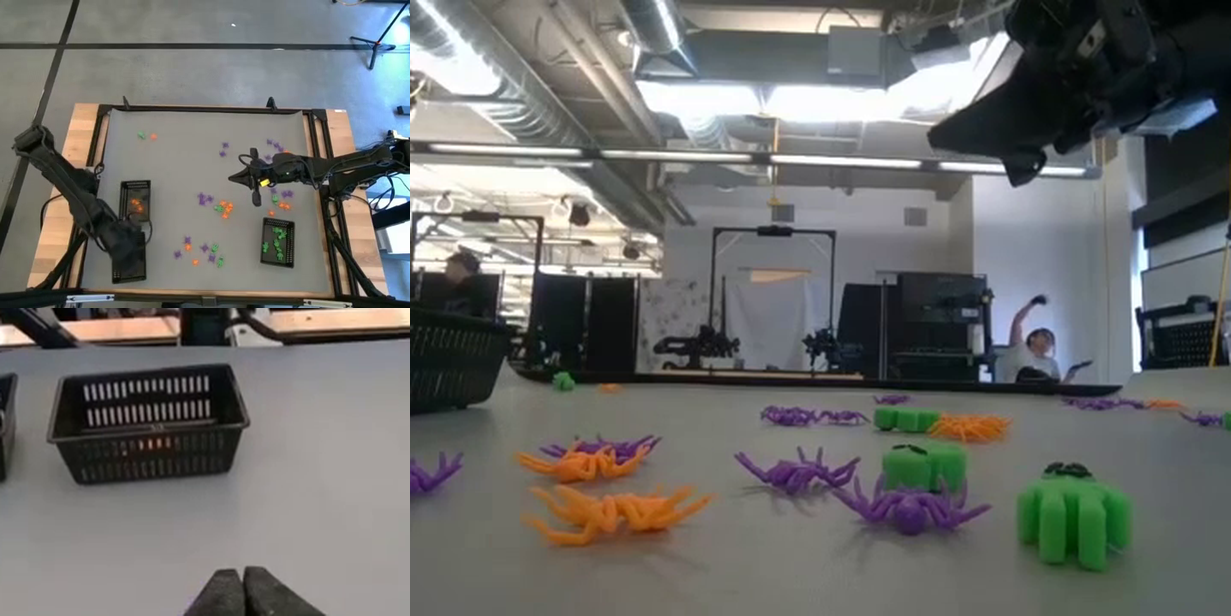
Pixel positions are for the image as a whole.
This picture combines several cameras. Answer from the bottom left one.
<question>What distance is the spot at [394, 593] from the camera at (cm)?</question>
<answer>34.3 cm.</answer>
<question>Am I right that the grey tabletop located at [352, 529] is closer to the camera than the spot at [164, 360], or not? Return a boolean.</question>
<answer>True</answer>
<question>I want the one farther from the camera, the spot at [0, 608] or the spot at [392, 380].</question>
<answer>The spot at [392, 380].</answer>
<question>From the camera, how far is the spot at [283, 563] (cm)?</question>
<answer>36.8 cm.</answer>
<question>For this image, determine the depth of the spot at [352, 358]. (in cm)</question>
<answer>62.9 cm.</answer>
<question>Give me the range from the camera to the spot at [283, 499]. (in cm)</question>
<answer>42.6 cm.</answer>
